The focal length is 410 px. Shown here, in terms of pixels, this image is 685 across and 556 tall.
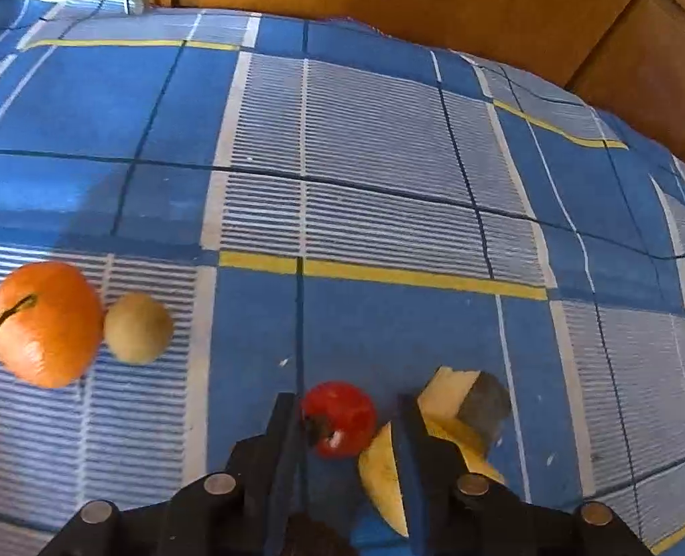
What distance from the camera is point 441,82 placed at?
26.5 cm

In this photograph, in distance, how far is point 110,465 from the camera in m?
0.11

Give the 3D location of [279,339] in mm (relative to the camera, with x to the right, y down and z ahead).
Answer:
(-24, 23, 152)

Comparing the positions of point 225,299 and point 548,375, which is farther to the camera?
point 548,375

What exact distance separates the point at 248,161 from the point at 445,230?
0.10m

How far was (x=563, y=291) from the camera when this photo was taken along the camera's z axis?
8.17 inches

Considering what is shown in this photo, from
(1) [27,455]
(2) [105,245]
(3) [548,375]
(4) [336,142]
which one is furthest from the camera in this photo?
(4) [336,142]

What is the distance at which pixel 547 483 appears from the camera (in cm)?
15.2

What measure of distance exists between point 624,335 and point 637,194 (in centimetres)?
15.3

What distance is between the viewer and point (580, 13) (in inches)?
10.94

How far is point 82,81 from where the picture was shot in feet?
0.60

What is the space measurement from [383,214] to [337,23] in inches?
7.90

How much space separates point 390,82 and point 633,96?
336mm

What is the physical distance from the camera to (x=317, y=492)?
0.423ft

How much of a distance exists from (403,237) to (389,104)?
10.0 cm

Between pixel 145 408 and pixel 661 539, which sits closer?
pixel 145 408

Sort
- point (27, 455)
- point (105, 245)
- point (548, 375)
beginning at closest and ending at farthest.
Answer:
1. point (27, 455)
2. point (105, 245)
3. point (548, 375)

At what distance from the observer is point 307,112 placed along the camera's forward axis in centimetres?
21.6

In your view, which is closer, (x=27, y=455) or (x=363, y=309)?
(x=27, y=455)

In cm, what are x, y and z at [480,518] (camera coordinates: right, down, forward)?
(2.6, 4.5, 6.5)

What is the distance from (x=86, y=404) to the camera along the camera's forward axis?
0.12m

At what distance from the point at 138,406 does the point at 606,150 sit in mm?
386

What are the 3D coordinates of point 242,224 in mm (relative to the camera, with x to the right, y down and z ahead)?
(-42, -23, 170)
